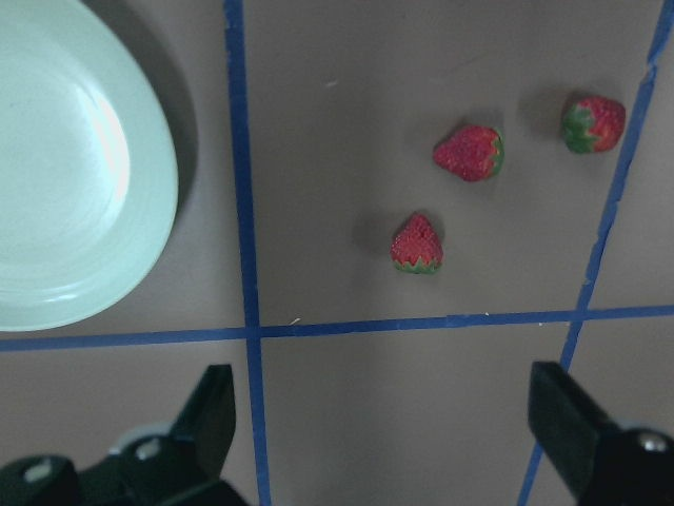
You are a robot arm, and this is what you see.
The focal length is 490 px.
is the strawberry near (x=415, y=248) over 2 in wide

no

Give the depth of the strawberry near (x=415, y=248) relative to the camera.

29.3 cm

